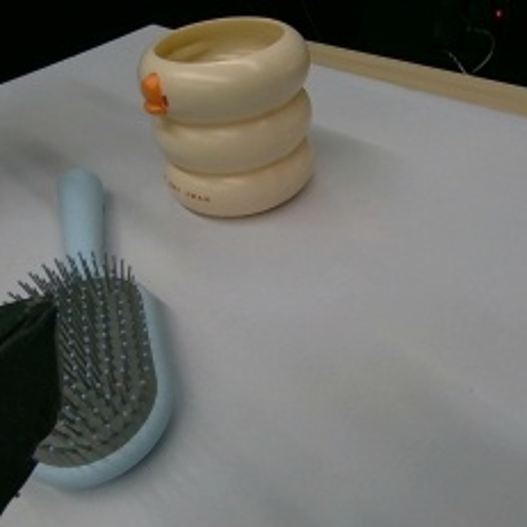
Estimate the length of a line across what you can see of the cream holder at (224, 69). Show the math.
Real span ≈ 9.4 cm
Edges: (153, 121), (310, 113)
Apparent span = sqrt((310 - 153)^2 + (121 - 113)^2) = 157 px
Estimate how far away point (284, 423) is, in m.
0.21
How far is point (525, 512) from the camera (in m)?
0.17
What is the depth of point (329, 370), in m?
0.23
